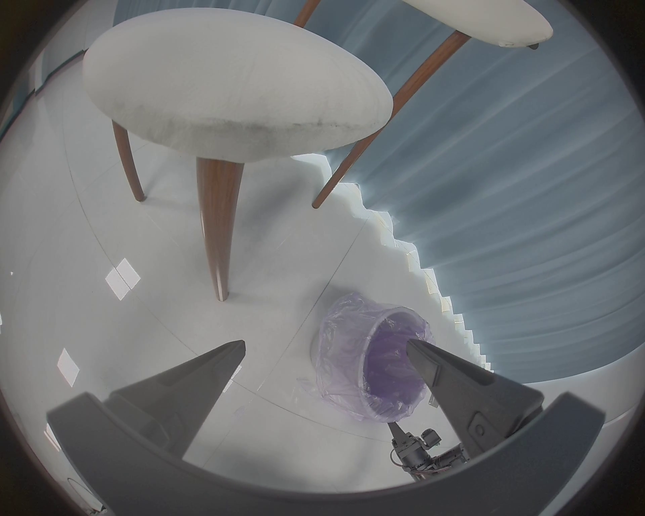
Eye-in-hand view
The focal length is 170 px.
Question: Is the surface at (207, 176) at less than 11 centimeters from the camera? (Y/N)
Answer: Y.

Question: Of the surface at (370, 410) and the surface at (258, 364), which has the smaller depth? Reply in plain English.
Answer: The surface at (370, 410) is the nearer one.

Question: Can you tell if the surface at (234, 405) is more than 20 centimeters away from the camera? (Y/N)
Answer: Y.

Question: What distance is the surface at (262, 223) from the camera at? A rough figure will do. Reply in plain English.
Answer: Close to 50 centimeters.

Question: Estimate depth: the surface at (169, 309). A rough figure will do. Reply in plain English.
Answer: About 31 centimeters from the camera.

